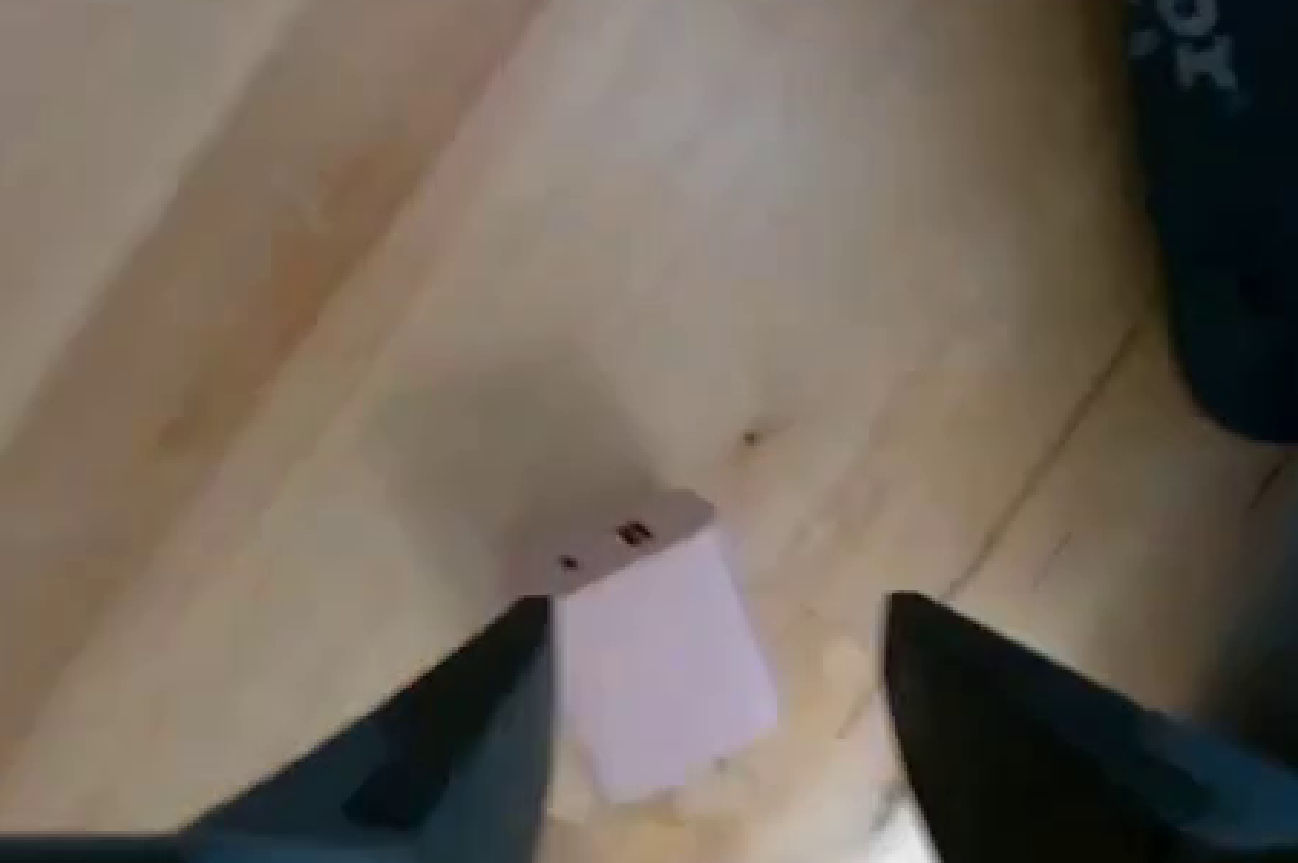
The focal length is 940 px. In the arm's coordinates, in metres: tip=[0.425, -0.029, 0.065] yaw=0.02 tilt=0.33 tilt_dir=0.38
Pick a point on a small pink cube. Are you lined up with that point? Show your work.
Small pink cube: pixel (654, 648)
Where the gripper would land: (574, 482)
Offset right in the image ≈ 0.008 m
Offset up in the image ≈ -0.024 m
Image right, in the arm's axes = (cos(yaw), sin(yaw)) = (cos(0.02), sin(0.02)) = (1.000, 0.020)
Image up, in the arm's axes = (-sin(yaw), cos(yaw)) = (-0.020, 1.000)
Move = offset right × image right + offset up × image up = 0.008 × (1.000, 0.020) + (-0.024) × (-0.020, 1.000) = (0.008, -0.024) m
Target = tip + move = (0.425, -0.029) + (0.008, -0.024) = (0.433, -0.053) m
Distance to move = √(0.008² + (-0.024)²) = 0.025 m
Lined up (within 0.02 m)? 0.025 ≥ 0.02, so no
